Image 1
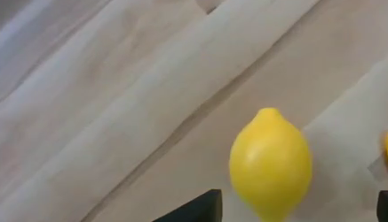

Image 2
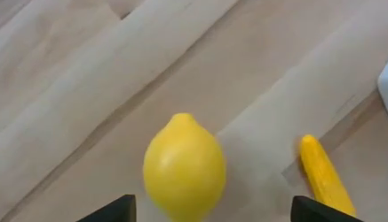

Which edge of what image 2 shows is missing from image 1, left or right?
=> Right.
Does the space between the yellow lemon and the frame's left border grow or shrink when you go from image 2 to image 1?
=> Grow.
